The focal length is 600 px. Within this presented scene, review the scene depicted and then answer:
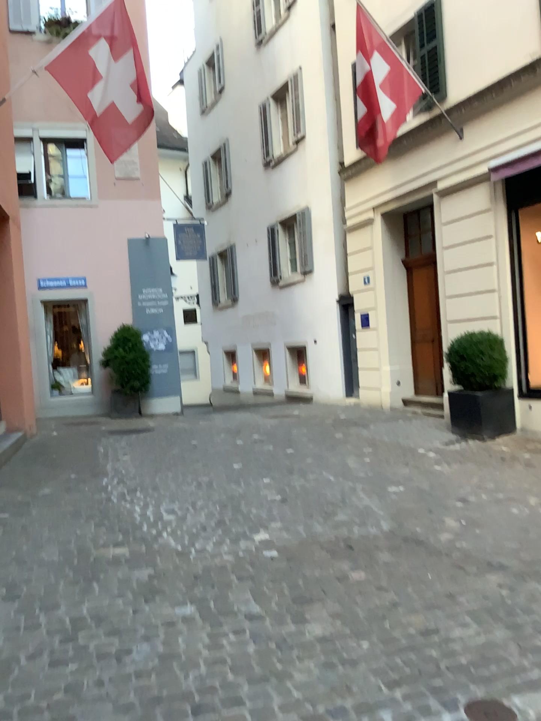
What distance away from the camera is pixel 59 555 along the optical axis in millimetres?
3787

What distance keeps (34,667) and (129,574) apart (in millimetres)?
1024

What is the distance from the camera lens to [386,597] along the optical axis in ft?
10.4

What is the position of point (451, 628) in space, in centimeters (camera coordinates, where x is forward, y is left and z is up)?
(284, -86, -130)

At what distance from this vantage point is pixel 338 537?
163 inches

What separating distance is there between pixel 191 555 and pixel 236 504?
3.99 feet

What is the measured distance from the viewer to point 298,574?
349 cm

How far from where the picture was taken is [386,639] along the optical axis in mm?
2723

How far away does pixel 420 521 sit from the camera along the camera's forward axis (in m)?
4.51

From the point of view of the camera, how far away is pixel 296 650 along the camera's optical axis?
260 centimetres

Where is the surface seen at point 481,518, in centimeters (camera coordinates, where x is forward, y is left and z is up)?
(455, -161, -126)

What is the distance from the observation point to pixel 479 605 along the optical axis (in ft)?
10.1

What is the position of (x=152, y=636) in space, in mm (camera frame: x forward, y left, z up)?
(2713, 529, -1283)

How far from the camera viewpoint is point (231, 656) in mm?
2539
